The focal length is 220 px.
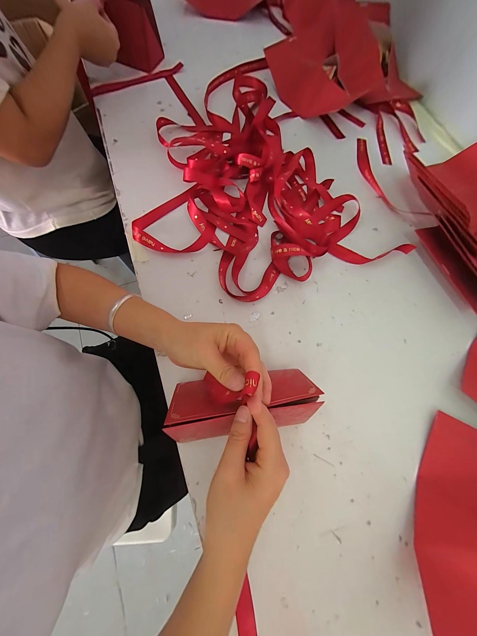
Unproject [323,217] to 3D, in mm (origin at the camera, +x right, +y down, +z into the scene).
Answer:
(152, -181, 385)

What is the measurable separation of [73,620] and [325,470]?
1.13m

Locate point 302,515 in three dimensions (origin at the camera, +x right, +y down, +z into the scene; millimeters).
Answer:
(76, 233, 267)

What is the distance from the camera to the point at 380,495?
278mm

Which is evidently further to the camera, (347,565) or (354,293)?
(354,293)

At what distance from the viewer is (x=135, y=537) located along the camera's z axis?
1.570 feet

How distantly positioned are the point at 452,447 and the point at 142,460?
17.22 inches

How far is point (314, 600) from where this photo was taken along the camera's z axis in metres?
0.25

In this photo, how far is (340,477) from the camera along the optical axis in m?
0.28

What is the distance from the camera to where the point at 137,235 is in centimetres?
32.8

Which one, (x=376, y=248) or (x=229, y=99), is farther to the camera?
(x=229, y=99)

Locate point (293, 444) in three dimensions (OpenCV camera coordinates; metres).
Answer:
(0.070, 0.161, 0.285)

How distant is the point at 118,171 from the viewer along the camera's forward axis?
38.6 centimetres

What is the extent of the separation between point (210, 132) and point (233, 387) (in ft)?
1.61

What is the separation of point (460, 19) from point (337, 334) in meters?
0.64

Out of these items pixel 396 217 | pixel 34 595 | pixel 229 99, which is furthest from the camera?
pixel 229 99

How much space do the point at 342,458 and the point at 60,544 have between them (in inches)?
11.83

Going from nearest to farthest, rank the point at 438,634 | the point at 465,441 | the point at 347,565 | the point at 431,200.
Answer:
1. the point at 438,634
2. the point at 347,565
3. the point at 465,441
4. the point at 431,200

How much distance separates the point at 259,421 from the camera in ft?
0.65

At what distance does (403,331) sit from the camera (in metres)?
0.34

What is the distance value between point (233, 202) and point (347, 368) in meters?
0.33

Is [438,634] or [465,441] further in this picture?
[465,441]

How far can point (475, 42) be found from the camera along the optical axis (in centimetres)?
39.7
